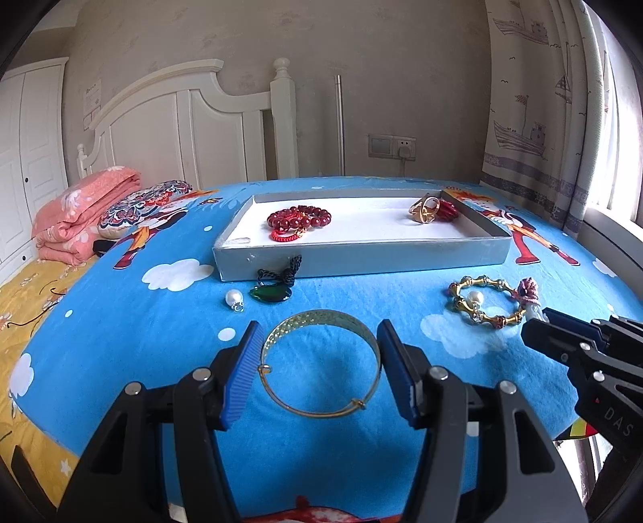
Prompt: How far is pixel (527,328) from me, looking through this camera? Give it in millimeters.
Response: approximately 109 mm

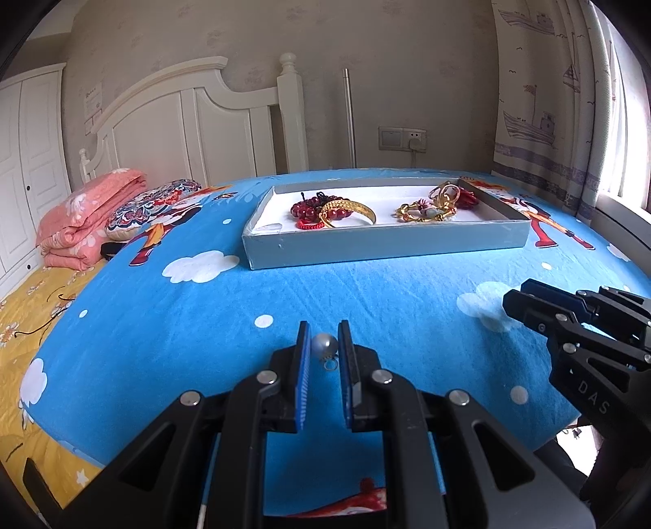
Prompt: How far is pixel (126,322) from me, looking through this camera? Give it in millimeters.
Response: approximately 162 mm

